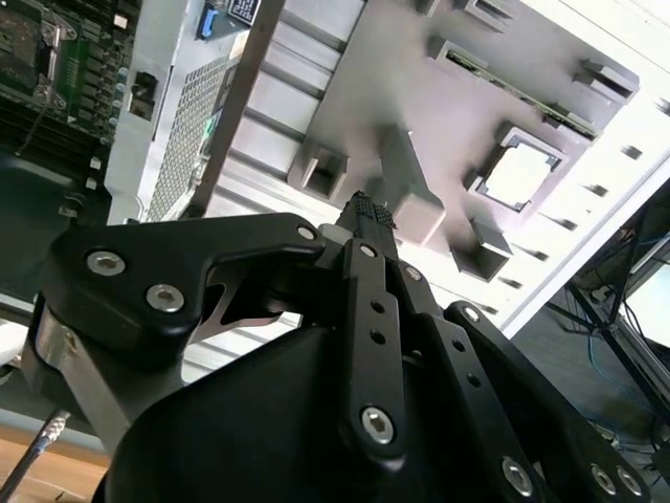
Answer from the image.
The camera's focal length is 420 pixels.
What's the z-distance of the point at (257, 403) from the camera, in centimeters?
6.5 centimeters or so.
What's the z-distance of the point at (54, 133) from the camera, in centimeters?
33.9 centimeters or so.
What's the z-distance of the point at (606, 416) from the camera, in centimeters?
179.6 centimeters or so.
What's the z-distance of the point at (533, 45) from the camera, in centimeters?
30.8 centimeters or so.
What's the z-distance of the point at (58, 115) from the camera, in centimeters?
33.2 centimeters or so.
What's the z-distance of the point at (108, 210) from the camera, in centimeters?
35.2 centimeters or so.
